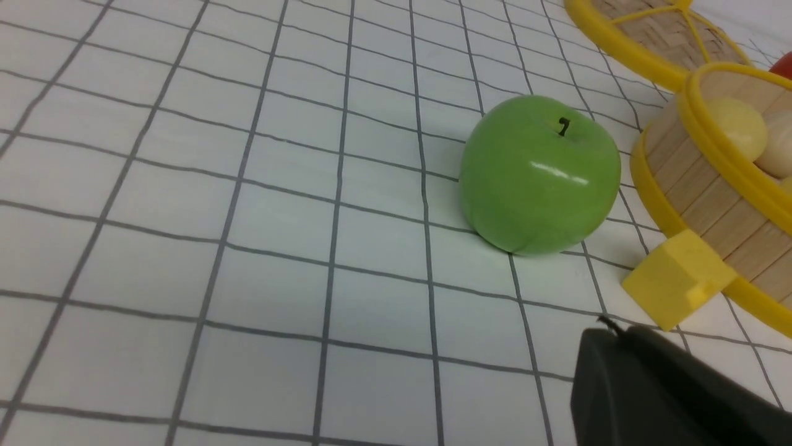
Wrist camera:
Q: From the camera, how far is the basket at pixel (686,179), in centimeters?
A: That's 34.5 cm.
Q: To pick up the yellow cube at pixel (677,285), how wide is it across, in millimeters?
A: 48 mm or so.
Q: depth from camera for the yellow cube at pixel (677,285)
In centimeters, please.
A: Somewhere near 28.4 cm.
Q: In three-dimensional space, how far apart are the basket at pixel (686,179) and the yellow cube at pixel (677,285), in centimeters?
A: Straight line: 9.3 cm.
